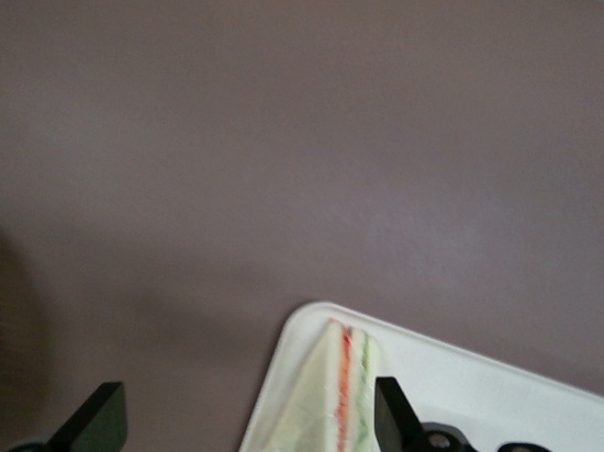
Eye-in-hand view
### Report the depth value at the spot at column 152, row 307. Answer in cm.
35.8 centimeters

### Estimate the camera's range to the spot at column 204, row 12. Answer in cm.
37.0 centimeters

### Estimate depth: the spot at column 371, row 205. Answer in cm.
37.1 centimeters

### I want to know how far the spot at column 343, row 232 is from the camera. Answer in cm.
36.9 centimeters

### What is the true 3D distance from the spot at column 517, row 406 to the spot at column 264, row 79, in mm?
365 millimeters

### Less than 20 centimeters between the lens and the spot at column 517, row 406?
no

